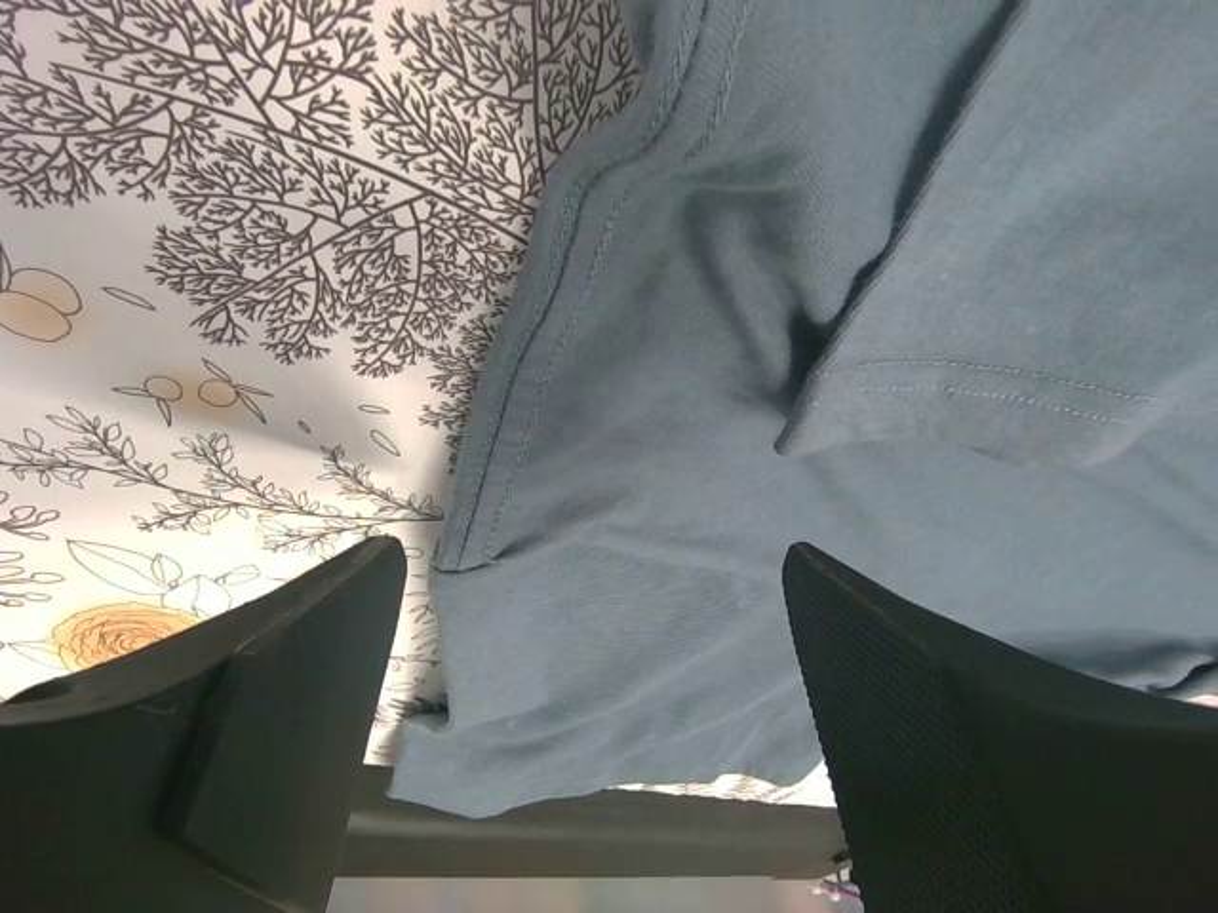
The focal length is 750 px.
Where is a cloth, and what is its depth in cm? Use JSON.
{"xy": [726, 233], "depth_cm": 12.8}
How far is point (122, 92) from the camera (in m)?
0.10
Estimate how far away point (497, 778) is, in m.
0.28
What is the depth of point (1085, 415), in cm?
16.0
